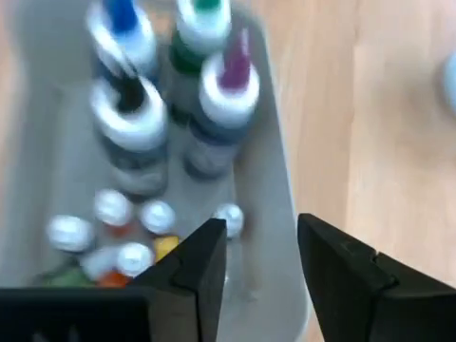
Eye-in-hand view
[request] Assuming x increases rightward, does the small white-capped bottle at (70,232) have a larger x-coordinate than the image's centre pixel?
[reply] no
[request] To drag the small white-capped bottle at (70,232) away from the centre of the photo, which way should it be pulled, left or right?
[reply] left
